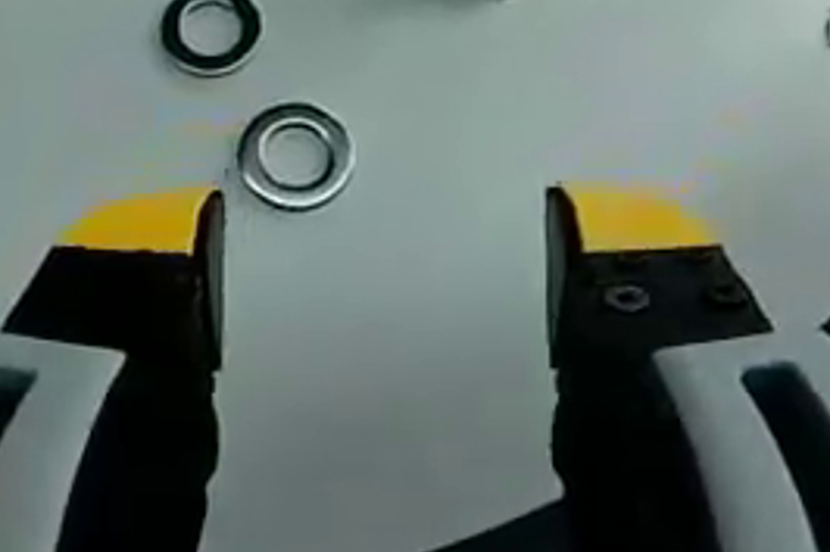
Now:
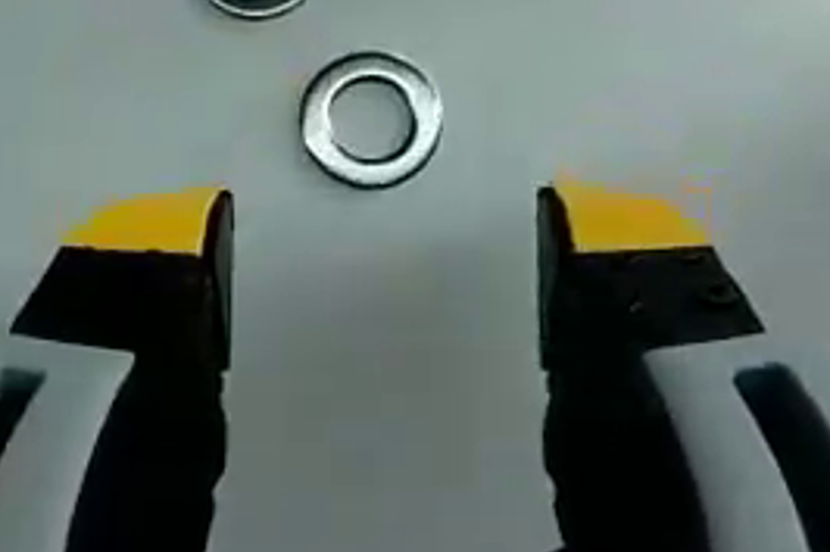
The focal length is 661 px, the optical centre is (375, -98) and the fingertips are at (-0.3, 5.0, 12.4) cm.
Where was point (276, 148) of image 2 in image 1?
[221, 176]
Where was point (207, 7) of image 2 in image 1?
[169, 67]
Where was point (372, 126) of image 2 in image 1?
[297, 162]
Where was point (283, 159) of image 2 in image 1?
[226, 185]
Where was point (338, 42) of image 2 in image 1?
[271, 96]
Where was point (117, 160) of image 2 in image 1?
[90, 184]
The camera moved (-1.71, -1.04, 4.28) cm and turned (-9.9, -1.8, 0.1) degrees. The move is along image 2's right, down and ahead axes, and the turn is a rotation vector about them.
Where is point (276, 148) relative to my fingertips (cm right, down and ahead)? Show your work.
Match in image 1: (221, 176)
Lens distortion: too large to triangulate
Depth ~ 16.1 cm
Right of the camera ~ -2.6 cm
Down from the camera ~ 6.3 cm
From the fingertips = (right, down, depth) - fingertips = (-2.6, 6.3, 16.1) - (-0.3, 5.0, 12.4) = (-2.3, 1.3, 3.7) cm
Is that point where the fingertips would close? no
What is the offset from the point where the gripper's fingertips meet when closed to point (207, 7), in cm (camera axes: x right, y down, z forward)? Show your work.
Match in image 1: (169, 67)
Lens distortion: too large to triangulate
Depth ~ 17.8 cm
Right of the camera ~ -4.7 cm
Down from the camera ~ 2.9 cm
From the fingertips = (right, down, depth) - fingertips = (-4.7, 2.9, 17.8) - (-0.3, 5.0, 12.4) = (-4.4, -2.1, 5.4) cm
Is that point where the fingertips would close? no
